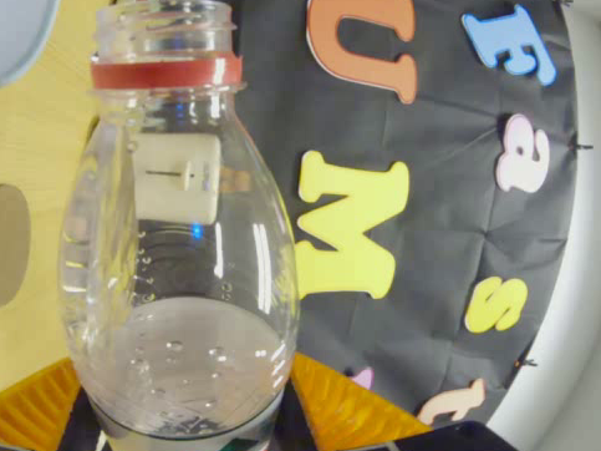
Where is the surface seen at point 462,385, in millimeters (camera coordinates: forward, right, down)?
(1151, 555, 578)

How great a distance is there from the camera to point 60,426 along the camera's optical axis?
3.20 inches

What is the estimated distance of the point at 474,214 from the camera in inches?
40.77

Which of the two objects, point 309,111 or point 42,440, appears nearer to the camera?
point 42,440

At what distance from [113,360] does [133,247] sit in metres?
0.033

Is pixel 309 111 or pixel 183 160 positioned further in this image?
pixel 309 111

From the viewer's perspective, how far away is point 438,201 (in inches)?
38.53

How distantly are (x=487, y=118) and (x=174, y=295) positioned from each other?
113.8cm

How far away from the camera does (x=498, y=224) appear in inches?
42.53

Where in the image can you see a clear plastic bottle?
(178, 256)

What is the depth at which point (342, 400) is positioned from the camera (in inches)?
4.41

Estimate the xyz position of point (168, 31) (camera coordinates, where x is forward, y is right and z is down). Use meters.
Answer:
(0.071, -0.025, -0.045)

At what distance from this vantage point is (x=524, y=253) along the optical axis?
3.779ft

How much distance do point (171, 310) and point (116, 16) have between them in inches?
2.91

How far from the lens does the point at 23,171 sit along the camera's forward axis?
0.310 m

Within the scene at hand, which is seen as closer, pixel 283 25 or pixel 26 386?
pixel 26 386

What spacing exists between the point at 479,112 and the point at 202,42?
1.103m

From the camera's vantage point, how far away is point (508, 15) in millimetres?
1023
